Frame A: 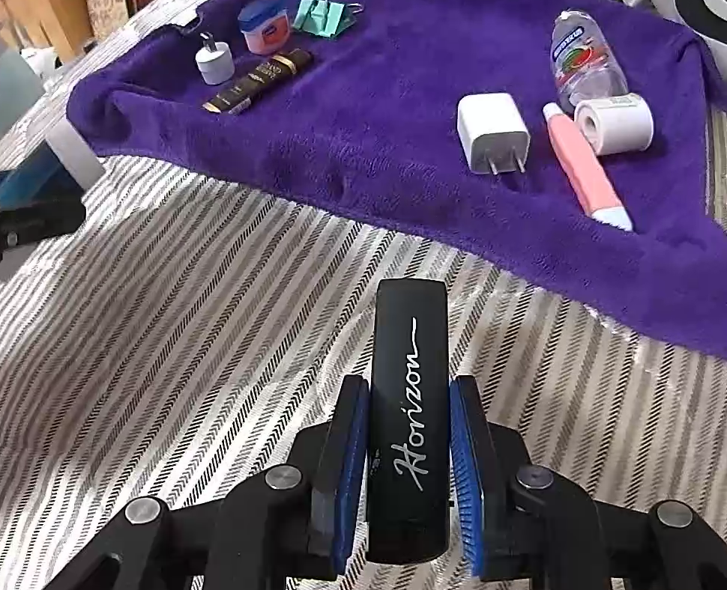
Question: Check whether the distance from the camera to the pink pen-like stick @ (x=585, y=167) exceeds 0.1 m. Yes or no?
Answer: yes

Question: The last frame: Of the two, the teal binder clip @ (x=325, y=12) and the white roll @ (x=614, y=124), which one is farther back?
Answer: the teal binder clip

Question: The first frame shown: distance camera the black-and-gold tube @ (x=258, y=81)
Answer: 0.250 m

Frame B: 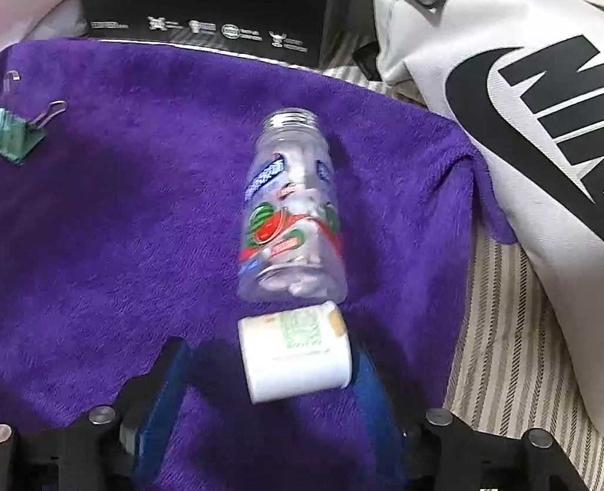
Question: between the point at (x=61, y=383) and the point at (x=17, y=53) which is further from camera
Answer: the point at (x=17, y=53)

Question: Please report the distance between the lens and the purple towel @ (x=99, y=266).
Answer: 0.138 m

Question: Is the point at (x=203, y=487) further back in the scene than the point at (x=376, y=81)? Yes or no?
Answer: no

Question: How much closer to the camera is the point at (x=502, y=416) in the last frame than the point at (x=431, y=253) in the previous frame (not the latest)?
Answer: 0.065 m

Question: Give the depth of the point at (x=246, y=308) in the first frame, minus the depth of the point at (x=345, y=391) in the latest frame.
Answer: 0.068 m

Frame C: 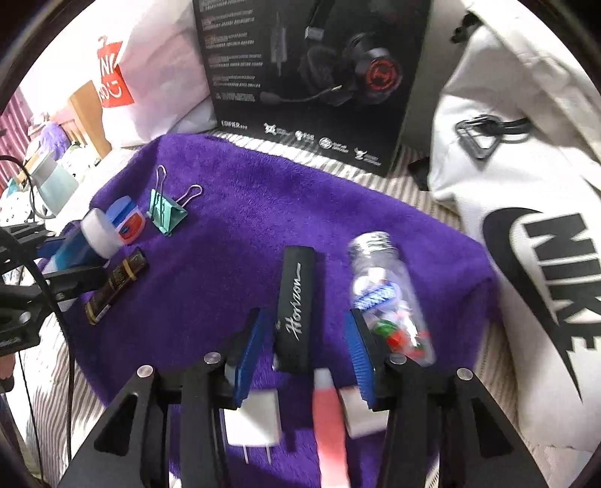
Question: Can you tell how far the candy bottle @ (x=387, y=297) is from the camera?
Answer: 0.107 m

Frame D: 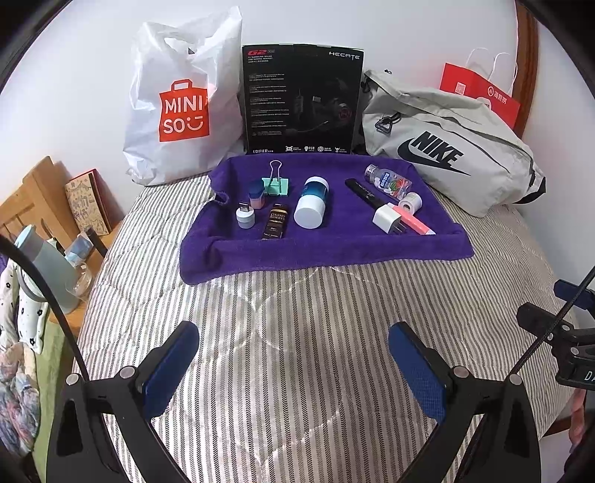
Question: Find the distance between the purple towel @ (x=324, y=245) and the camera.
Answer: 0.238 m

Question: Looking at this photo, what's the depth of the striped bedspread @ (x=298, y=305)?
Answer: 0.232 m

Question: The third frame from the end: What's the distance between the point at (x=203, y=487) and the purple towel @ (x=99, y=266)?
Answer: 0.100 m

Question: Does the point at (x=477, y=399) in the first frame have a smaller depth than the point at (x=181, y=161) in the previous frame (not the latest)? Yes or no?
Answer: yes

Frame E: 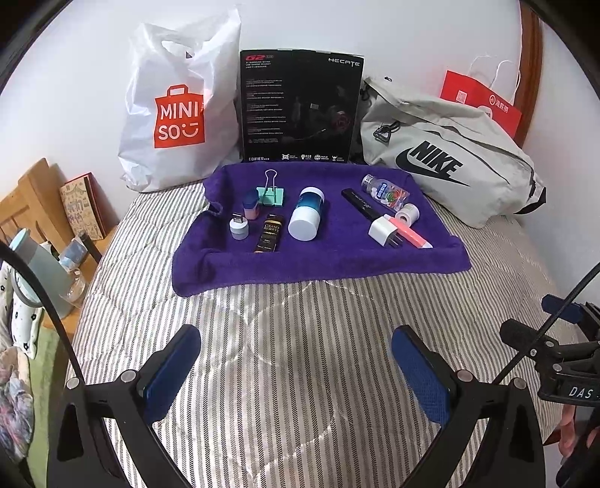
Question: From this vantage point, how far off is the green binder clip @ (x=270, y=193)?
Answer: 0.332 m

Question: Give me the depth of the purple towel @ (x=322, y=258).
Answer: 0.237 m

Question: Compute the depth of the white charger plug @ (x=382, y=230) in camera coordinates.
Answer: 0.280 m

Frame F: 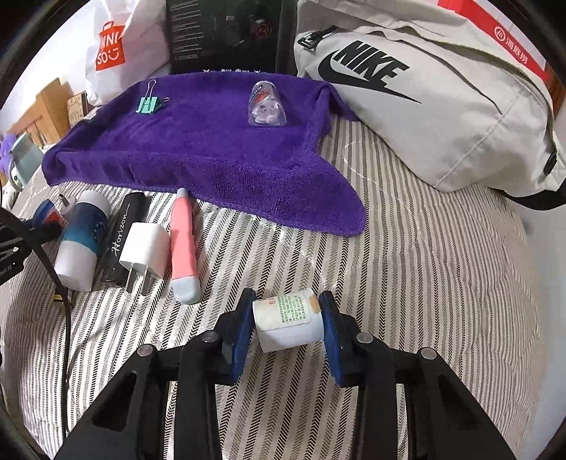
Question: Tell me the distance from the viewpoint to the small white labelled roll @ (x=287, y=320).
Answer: 0.096 m

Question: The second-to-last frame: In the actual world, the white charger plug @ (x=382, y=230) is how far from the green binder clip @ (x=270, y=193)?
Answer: 0.169 m

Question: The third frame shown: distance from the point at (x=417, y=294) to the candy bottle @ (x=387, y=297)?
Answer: 0.051 m

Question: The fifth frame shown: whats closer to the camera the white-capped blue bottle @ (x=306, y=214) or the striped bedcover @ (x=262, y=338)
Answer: the striped bedcover

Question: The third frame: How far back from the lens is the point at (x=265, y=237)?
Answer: 0.166 m

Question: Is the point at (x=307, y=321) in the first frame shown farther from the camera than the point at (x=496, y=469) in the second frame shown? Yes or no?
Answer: yes

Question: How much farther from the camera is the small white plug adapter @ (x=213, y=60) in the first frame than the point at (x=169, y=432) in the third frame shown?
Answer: 0.207 m

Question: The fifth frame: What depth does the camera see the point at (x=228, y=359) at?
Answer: 0.199 m

